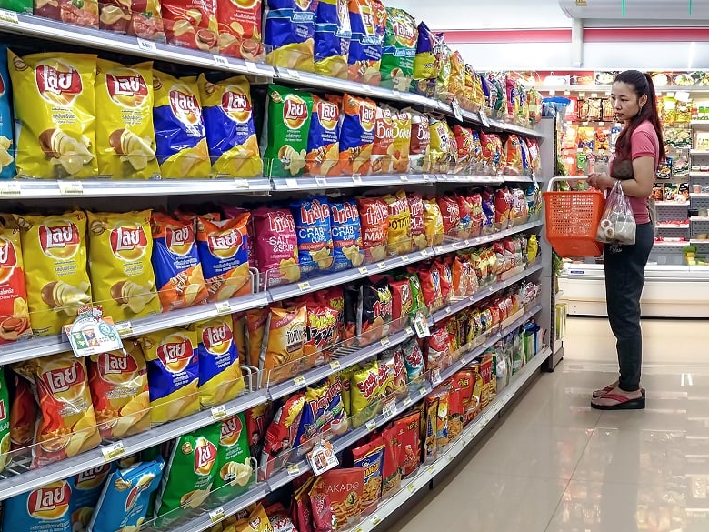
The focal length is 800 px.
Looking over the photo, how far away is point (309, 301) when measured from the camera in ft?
9.41

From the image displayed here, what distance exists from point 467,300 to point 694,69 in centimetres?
626

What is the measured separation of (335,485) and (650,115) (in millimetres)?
3087

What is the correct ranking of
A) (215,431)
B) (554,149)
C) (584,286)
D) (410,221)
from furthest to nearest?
(584,286) → (554,149) → (410,221) → (215,431)

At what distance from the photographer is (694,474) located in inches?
155

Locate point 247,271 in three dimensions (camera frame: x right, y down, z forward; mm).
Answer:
(-334, 17, 2522)

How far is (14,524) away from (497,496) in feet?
7.54

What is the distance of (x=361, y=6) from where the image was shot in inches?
118

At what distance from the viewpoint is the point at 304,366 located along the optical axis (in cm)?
277

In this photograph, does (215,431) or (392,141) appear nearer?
(215,431)

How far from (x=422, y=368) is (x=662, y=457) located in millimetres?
1489

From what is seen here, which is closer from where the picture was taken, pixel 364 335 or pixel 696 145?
pixel 364 335

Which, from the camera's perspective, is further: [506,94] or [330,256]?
[506,94]

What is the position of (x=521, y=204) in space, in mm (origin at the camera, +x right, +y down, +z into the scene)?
(1114, -413, 5311)

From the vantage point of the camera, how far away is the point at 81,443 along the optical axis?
6.55ft

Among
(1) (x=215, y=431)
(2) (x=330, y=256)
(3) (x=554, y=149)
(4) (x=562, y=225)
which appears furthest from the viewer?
(3) (x=554, y=149)

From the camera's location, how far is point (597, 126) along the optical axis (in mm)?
9146

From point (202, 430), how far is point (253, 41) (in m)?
1.17

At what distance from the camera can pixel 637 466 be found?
4.04 m

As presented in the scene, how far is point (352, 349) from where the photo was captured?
3129 millimetres

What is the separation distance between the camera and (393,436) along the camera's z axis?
3258mm

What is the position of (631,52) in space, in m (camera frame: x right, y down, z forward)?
(3.39, -2.62, 9.70)

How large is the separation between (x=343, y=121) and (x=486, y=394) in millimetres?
2146
